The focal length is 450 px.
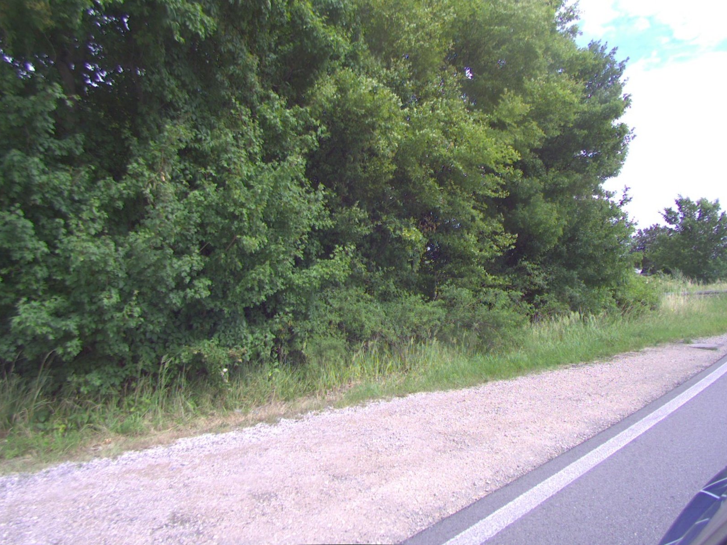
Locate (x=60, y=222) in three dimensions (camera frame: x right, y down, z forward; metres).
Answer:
(-3.25, -0.51, 4.76)

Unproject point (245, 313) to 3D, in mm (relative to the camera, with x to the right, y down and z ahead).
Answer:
(-1913, 639, 7256)

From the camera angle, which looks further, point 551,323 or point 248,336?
point 551,323

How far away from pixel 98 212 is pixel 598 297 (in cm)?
1383

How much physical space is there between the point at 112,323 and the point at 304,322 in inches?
132

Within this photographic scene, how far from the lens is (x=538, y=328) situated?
420 inches

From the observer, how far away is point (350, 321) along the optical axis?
8.73 metres

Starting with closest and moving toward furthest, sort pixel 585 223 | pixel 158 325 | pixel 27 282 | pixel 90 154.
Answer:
1. pixel 27 282
2. pixel 158 325
3. pixel 90 154
4. pixel 585 223

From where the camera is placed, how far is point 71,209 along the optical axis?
5052 mm

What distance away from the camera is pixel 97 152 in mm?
6142

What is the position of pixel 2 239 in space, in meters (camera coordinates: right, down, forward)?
(-3.59, -0.32, 4.39)

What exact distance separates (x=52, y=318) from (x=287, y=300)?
3.61 metres

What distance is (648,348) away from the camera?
31.3ft

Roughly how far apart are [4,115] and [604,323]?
13197 millimetres

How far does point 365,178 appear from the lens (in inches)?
344

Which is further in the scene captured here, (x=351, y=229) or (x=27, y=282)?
(x=351, y=229)

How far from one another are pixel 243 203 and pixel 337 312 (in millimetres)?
3273

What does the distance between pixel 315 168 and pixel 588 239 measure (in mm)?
8072

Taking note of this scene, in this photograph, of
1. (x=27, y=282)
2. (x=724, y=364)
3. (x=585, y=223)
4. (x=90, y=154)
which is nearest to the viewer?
(x=27, y=282)

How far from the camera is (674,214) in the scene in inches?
1491

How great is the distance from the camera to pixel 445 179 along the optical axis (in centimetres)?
1105

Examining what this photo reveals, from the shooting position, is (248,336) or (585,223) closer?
(248,336)

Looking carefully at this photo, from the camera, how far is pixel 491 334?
30.0ft
